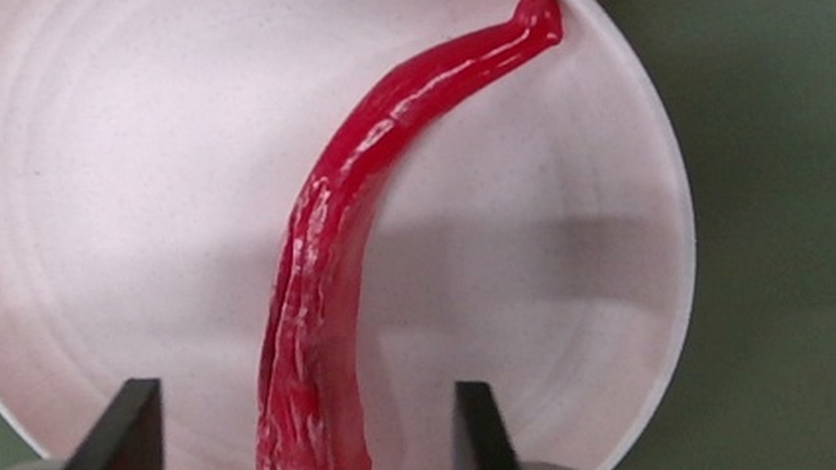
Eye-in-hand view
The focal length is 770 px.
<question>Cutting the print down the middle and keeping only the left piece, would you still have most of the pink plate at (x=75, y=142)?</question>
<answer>Yes.</answer>
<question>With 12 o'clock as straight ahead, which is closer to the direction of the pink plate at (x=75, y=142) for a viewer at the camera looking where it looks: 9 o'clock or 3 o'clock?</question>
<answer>9 o'clock.</answer>
